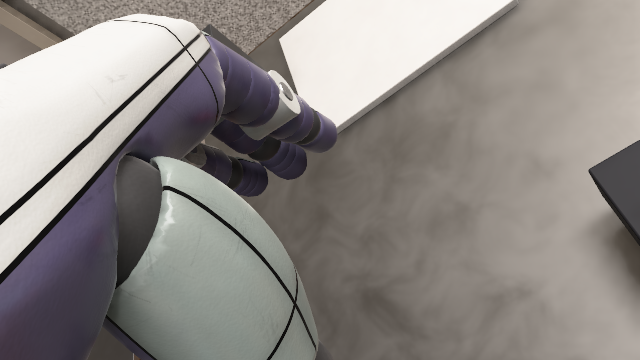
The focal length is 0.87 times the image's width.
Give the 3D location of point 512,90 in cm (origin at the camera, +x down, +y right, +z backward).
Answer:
(-9.1, 19.6, -56.9)

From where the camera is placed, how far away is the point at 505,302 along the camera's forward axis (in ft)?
1.59

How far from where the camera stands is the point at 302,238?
655 millimetres

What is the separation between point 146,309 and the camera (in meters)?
0.08

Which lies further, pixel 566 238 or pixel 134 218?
pixel 566 238

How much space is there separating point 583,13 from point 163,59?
55.8 cm

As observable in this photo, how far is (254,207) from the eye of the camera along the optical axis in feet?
2.38

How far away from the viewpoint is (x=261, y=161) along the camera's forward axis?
204mm

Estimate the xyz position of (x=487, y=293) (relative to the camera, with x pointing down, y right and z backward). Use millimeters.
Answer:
(101, 150, -498)

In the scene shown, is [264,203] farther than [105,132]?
Yes

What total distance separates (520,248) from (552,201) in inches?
2.00

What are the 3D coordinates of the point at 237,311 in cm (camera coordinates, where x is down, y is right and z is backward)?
(2.0, -1.3, -8.5)

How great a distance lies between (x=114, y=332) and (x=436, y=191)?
511 millimetres

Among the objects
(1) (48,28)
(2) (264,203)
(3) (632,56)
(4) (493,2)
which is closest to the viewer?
(3) (632,56)

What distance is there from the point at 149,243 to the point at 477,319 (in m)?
0.46

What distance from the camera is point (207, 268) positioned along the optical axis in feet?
0.27

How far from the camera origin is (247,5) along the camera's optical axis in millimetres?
1448

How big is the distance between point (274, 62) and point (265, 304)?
77.1 centimetres

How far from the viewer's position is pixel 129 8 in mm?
1373

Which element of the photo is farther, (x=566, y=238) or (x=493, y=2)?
(x=493, y=2)

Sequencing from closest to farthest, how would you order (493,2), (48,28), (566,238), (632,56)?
(566,238) < (632,56) < (493,2) < (48,28)

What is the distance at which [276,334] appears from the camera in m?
0.09
